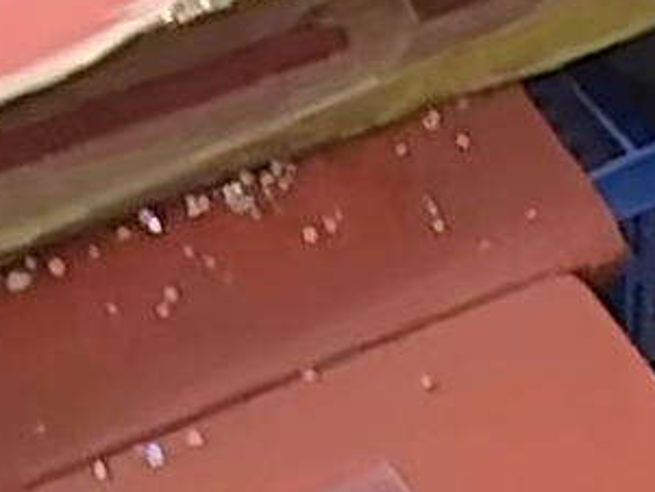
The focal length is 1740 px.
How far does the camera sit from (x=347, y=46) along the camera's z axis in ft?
1.267

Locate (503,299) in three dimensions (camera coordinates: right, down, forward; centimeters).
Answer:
(3.8, 1.1, 37.2)

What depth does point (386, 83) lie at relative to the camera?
1.307 feet

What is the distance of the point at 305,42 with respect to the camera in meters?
0.381

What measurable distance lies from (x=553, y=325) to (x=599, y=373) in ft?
0.052

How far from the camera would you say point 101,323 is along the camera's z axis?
1.239ft

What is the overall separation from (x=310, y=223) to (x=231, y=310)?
0.031 m

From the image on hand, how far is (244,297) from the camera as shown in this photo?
37.5 cm

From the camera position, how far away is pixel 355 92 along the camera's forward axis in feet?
1.301

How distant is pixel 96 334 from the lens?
0.375 m

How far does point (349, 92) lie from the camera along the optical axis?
0.396m

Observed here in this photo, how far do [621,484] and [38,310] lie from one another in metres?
0.133

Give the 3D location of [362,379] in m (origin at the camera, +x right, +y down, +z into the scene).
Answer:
(0.007, 0.028, 0.359)

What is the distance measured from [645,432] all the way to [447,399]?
0.133 feet

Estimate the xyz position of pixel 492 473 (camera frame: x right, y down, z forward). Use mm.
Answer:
(32, 44, 340)

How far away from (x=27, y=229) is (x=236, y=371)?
6.0 cm

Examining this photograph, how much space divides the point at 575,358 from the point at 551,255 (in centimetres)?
2.9

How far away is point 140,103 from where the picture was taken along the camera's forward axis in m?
0.372
